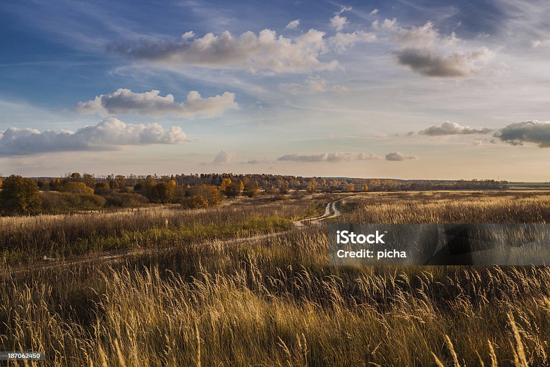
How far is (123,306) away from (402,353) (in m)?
4.65

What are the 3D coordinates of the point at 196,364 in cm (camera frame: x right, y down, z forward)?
(-94, 218, 378)

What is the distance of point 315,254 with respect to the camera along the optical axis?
9.30 m

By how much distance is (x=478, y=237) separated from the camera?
1110 centimetres

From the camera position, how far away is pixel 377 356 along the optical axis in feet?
12.5

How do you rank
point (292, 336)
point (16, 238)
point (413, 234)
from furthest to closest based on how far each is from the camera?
1. point (16, 238)
2. point (413, 234)
3. point (292, 336)

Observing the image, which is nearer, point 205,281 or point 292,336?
point 292,336

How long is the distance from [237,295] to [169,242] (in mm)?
10932

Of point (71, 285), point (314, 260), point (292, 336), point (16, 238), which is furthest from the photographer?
point (16, 238)

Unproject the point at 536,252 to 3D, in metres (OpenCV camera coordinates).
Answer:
(7.20, 1.89, 8.62)

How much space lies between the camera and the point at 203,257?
33.9 ft

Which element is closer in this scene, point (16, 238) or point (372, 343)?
point (372, 343)

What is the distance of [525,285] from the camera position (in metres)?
6.24

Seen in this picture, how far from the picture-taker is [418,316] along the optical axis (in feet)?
14.3

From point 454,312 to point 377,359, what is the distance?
210cm

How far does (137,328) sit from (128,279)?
3031mm

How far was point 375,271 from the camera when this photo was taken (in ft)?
27.2

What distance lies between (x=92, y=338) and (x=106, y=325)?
0.66 metres

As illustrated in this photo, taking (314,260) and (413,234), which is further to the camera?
(413,234)

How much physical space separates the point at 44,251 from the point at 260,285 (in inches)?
461

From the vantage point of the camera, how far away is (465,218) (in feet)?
55.4

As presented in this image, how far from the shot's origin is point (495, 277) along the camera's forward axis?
265 inches

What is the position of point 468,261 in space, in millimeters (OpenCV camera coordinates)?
(5187, 2106, 8398)
